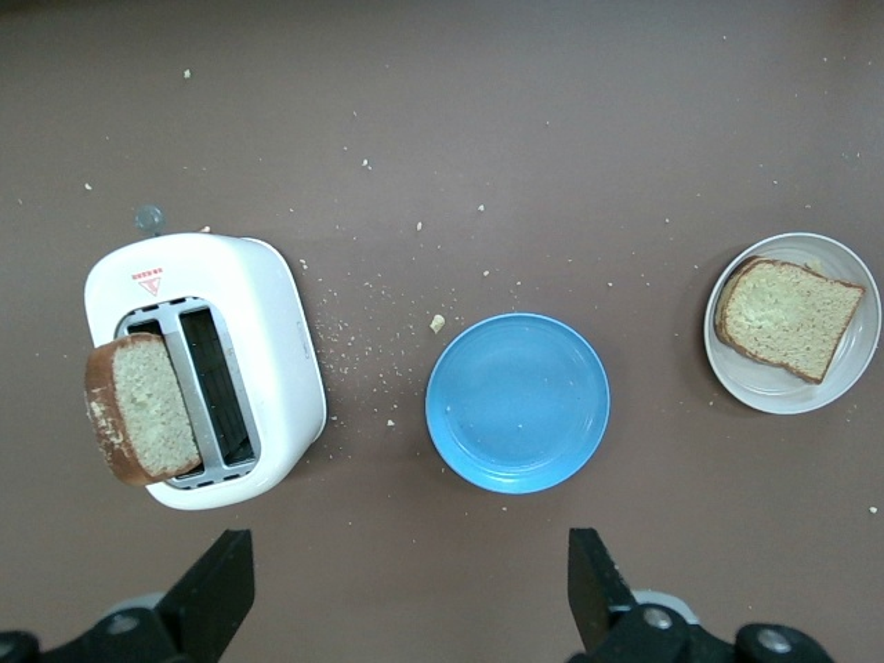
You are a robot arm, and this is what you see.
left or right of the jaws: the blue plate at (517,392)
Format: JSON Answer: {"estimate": "right"}
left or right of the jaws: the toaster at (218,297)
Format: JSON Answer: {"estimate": "left"}
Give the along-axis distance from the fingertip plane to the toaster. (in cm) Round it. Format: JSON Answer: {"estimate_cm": 25}
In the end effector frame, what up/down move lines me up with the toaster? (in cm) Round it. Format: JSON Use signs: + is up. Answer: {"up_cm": 7}
